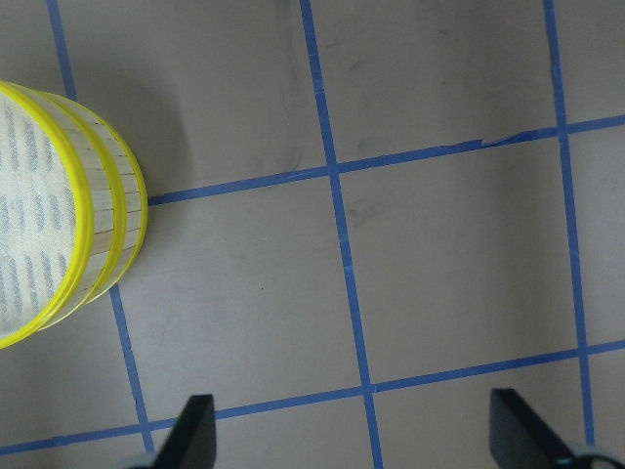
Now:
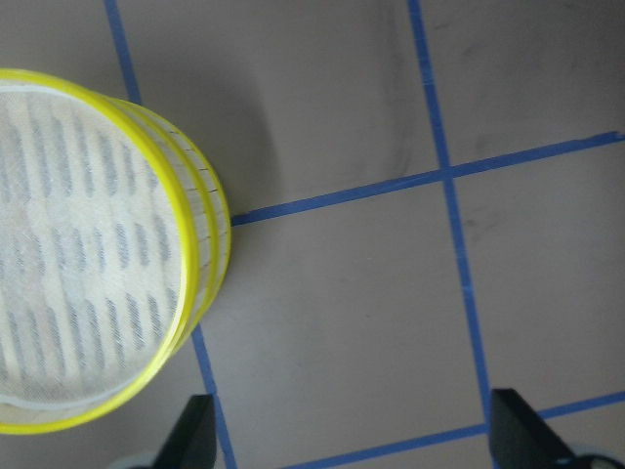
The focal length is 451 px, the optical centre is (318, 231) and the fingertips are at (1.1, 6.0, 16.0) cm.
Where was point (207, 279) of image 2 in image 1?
[107, 244]
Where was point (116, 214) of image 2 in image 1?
[35, 186]
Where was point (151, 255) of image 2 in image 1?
[62, 221]
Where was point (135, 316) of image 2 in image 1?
[47, 270]
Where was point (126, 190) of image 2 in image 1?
[44, 167]
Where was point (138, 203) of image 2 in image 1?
[53, 178]
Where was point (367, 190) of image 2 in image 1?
[265, 180]
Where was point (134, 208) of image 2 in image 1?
[50, 182]
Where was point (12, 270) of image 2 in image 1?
out of view
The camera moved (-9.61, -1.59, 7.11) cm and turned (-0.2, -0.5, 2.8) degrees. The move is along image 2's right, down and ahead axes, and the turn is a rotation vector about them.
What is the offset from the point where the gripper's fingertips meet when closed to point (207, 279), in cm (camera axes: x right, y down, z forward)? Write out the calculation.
In image 1: (107, 244)
Lens distortion: small
With the camera's turn undone = (107, 244) rotated by (0.2, 0.5, -2.8) degrees = (113, 253)
Shift in x = 113 - 207 = -94 px
Pixels from centre = 113 - 318 = -205 px
Depth = (focal length · move right - pixels from centre · move ahead) / shift = (451 · (-9.61) - (-205) · 7.11) / (-94) = (-4334.11 - (-1457.55)) / (-94) = -2876.56 / (-94) = 30.6 cm
Right of the camera = (x - centre x) · depth / focal length = (207 - 318) · 30.6 / 451 = -7.5 cm
Down from the camera = (y - centre y) · depth / focal length = (279 - 231) · 30.6 / 451 = 3.3 cm
Offset = (right, down, depth) - fingertips = (-7.5, 3.3, 30.6) - (1.1, 6.0, 16.0) = (-8.6, -2.7, 14.6) cm
Between the fingers? no
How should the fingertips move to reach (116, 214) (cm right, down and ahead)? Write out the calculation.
In image 1: (35, 186)
Lens distortion: small
With the camera's turn undone = (35, 186) rotated by (0.2, 0.5, -2.8) degrees = (38, 198)
Shift in x = 38 - 116 = -78 px
Pixels from centre = 38 - 318 = -280 px
Depth = (focal length · move right - pixels from centre · move ahead) / shift = (451 · (-9.61) - (-280) · 7.11) / (-78) = (-4334.11 - (-1990.8)) / (-78) = -2343.31 / (-78) = 30.0 cm
Right of the camera = (x - centre x) · depth / focal length = (116 - 318) · 30.0 / 451 = -13.4 cm
Down from the camera = (y - centre y) · depth / focal length = (214 - 231) · 30.0 / 451 = -1.1 cm
Offset = (right, down, depth) - fingertips = (-13.4, -1.1, 30.0) - (1.1, 6.0, 16.0) = (-14.5, -7.1, 14.0) cm
Between the fingers? no
